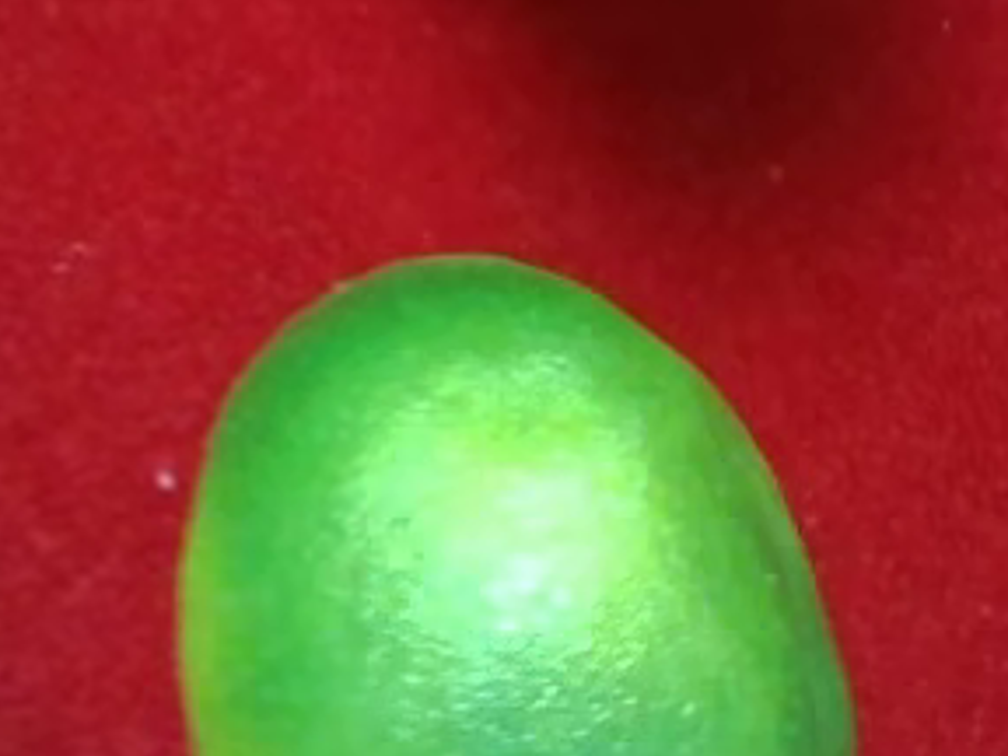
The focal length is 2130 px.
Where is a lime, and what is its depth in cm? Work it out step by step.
Location: (512, 663)
Edge pixels: (183, 666), (841, 666)
Apparent span = 841 - 183 = 658 px
Physical span ~ 6.2 cm
Distance = focal length * physical span / apparent span = 2130 * 6.2 / 658 = 20.1 cm
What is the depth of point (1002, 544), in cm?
26.0
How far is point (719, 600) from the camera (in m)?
0.192
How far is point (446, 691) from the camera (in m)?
0.184
